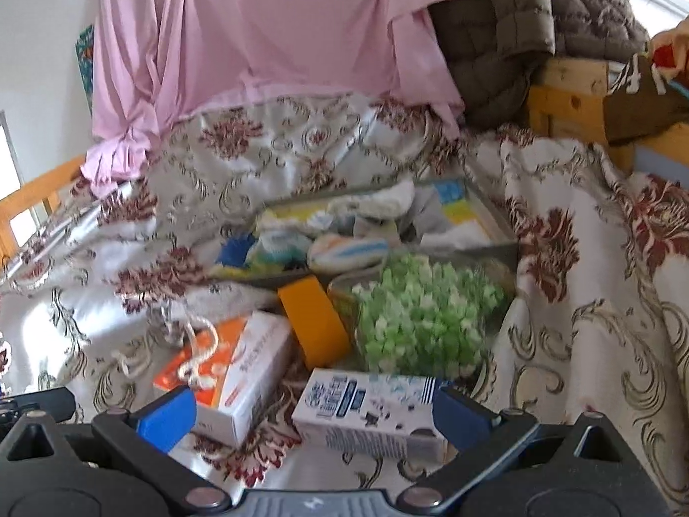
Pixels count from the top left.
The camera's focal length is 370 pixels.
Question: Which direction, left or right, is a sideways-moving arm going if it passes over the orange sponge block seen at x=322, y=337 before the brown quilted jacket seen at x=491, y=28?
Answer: right

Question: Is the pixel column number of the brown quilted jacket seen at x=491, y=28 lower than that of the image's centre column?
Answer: no

